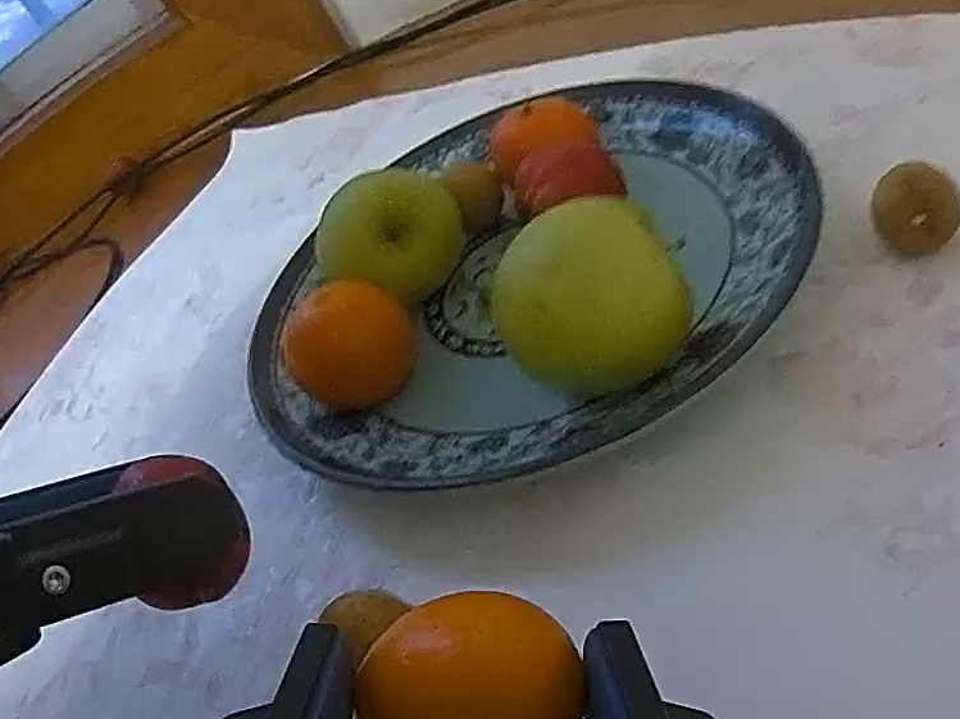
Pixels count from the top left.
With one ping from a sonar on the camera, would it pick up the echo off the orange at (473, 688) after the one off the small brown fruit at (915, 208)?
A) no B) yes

A

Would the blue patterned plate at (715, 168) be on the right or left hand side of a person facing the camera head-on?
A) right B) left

B

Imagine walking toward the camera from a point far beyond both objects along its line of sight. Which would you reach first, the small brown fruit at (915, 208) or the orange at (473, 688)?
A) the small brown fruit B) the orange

A

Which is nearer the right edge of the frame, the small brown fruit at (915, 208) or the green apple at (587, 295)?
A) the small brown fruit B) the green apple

A

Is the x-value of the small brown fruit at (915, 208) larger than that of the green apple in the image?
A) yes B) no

A

